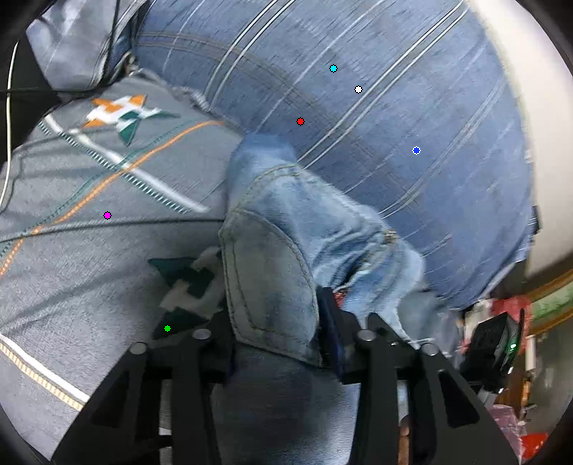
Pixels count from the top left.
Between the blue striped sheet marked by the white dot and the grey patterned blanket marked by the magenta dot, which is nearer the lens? The grey patterned blanket.
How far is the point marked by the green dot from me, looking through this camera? Approximately 4.7 inches.
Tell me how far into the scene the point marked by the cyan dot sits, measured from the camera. Approximately 7.4 inches.
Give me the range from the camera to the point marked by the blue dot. Approximately 9.9 inches.
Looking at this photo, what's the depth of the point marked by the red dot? Approximately 9.3 inches.
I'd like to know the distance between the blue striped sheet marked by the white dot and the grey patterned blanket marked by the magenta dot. Approximately 10.9 inches.
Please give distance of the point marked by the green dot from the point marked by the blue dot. Approximately 13.5 inches.
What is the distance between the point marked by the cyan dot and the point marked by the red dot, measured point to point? Approximately 3.1 inches.
